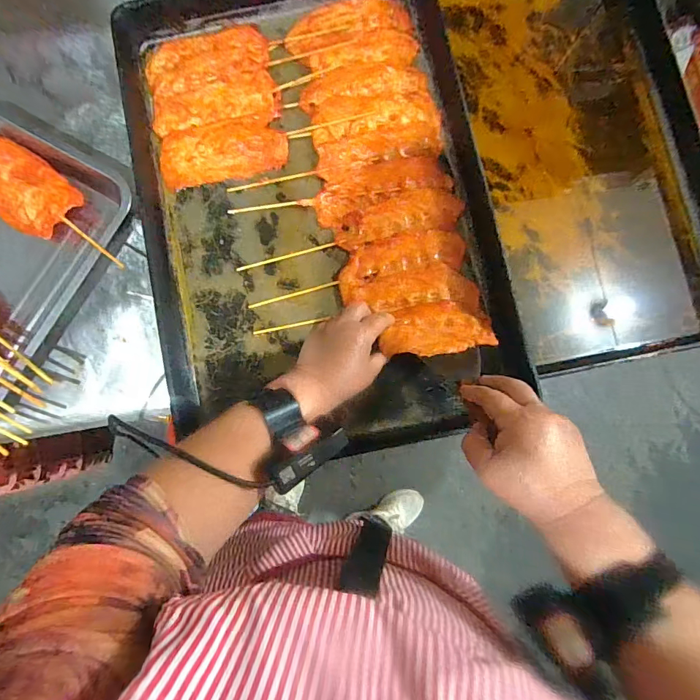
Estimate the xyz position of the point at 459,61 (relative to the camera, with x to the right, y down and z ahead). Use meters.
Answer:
(0.157, -0.421, 0.636)

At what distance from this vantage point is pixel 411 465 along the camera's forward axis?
131.1 centimetres

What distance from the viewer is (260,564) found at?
1.297ft

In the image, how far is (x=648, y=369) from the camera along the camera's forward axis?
1475mm

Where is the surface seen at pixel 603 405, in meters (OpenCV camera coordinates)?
(0.830, 0.187, 1.446)

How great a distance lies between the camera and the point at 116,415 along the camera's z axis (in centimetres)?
50.0

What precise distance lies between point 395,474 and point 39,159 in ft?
3.738

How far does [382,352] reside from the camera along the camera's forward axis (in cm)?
47.1

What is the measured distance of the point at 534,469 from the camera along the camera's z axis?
329 mm

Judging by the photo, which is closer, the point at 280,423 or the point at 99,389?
the point at 280,423

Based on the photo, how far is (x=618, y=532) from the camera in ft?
1.007

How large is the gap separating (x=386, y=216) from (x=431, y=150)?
0.340 feet

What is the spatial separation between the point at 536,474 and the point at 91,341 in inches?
19.91

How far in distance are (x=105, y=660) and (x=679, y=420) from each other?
1779 millimetres

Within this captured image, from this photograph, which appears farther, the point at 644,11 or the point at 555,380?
the point at 555,380

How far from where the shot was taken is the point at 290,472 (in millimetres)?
332

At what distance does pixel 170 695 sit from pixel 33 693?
5.9 centimetres

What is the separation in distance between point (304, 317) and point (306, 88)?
303mm

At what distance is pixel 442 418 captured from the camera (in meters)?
0.497

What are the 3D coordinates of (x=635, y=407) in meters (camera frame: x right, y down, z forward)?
(0.938, 0.192, 1.454)

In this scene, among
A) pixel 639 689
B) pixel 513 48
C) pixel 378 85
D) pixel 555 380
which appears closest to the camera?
pixel 639 689

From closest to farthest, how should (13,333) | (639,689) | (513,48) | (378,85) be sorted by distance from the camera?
(639,689) → (13,333) → (378,85) → (513,48)

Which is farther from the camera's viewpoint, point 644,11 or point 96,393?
point 644,11
